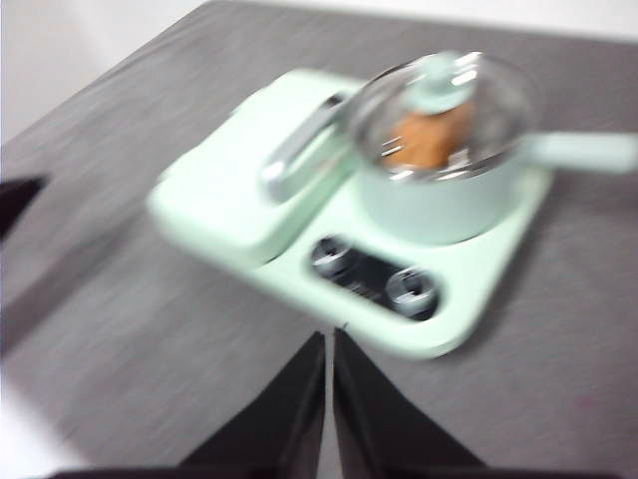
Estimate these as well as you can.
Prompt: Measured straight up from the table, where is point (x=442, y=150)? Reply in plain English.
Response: Its height is 0.120m.

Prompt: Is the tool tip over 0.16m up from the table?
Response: yes

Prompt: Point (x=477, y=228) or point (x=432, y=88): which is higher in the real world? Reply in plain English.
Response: It's point (x=432, y=88).

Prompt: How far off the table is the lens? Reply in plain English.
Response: It's 0.384m up.

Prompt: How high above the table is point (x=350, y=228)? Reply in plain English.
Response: It's 0.054m up.

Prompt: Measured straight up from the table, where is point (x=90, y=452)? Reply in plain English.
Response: It's 0.000m up.

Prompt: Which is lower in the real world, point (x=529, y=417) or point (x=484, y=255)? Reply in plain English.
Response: Point (x=529, y=417) is lower.

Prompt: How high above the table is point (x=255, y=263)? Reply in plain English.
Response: It's 0.057m up.

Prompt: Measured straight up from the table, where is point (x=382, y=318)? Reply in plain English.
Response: It's 0.054m up.

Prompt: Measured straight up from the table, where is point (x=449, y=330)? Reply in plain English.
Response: Its height is 0.053m.

